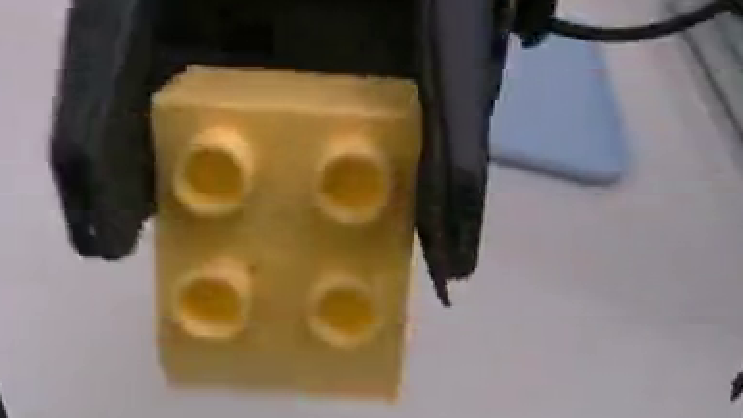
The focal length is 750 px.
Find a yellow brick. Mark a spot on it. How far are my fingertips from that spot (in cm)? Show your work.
Where the fingertips would meet: pixel (376, 411), depth ~ 9.5 cm
Yellow brick: pixel (287, 232), depth ~ 8.7 cm
Ahead = object depth - fingertip depth = 8.7 - 9.5 = -0.8 cm
Right of the fingertips ~ -1.0 cm
Down from the fingertips ~ -2.4 cm
Total distance = sqrt(ahead**2 + right**2 + down**2) = sqrt((-0.8)**2 + (-1.0)**2 + (-2.4)**2) = 2.7 cm
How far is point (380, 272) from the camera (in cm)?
8.8
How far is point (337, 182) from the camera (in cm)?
8.5
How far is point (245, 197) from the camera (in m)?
0.084
